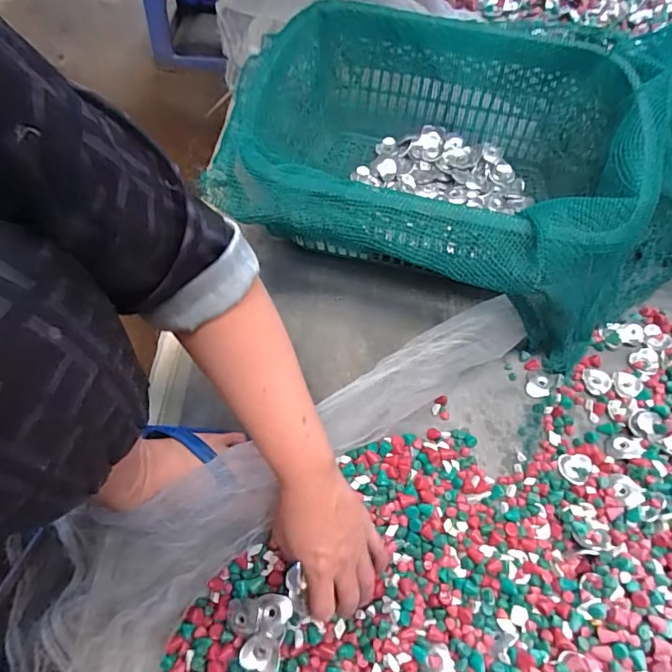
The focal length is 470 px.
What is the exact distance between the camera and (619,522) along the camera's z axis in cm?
47.3

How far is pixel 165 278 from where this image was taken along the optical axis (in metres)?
0.297

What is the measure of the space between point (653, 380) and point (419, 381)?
1.063 ft

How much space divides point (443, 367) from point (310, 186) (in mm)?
233

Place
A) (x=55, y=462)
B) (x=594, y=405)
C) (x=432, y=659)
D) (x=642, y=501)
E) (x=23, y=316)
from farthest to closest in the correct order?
(x=594, y=405) → (x=642, y=501) → (x=432, y=659) → (x=55, y=462) → (x=23, y=316)

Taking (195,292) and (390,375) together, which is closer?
(195,292)

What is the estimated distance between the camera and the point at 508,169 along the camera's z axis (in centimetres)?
71.9

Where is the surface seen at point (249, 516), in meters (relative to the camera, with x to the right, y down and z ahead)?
(-0.086, 0.183, 0.456)

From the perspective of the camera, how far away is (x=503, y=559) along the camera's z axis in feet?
1.524

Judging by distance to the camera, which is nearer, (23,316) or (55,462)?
(23,316)

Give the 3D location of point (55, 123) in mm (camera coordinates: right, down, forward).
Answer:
(-112, -83, 196)

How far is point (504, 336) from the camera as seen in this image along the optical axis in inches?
20.69

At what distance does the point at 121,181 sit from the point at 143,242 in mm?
33

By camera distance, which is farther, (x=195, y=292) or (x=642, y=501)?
(x=642, y=501)

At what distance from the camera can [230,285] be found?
329 millimetres

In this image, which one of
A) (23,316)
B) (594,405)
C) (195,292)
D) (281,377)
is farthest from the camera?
(594,405)

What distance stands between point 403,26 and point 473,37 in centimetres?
9.4

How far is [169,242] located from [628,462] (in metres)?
0.523

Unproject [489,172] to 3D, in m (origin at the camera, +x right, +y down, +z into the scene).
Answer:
(0.229, -0.238, 0.721)

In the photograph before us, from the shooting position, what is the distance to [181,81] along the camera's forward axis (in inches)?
43.76

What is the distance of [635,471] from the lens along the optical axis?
0.503m

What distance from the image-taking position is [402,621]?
0.428 metres

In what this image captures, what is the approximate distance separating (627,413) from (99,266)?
1.868 feet
